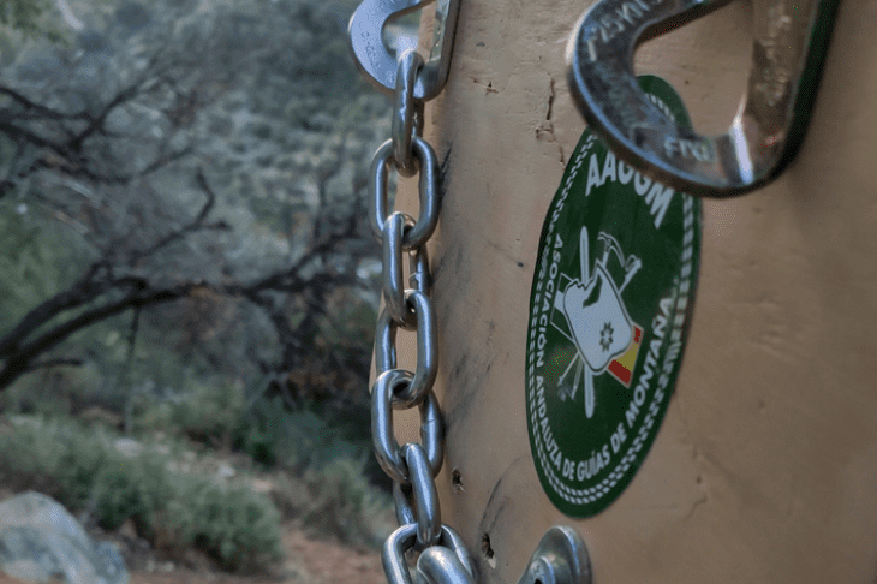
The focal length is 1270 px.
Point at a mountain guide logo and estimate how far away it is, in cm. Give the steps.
Location: (606, 321)
Edge pixels: (577, 516), (649, 76)
Apparent size = sqrt((649 - 577)^2 + (516 - 76)^2) = 446 px
Physical size: about 11.0 cm
Distance = focal length * physical size / apparent size = 1270 * 11.0 / 446 = 31.3 cm
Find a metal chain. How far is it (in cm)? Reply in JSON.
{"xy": [417, 382], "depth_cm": 41.1}
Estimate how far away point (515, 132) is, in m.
0.37
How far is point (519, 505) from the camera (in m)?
0.36
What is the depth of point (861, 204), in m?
0.24
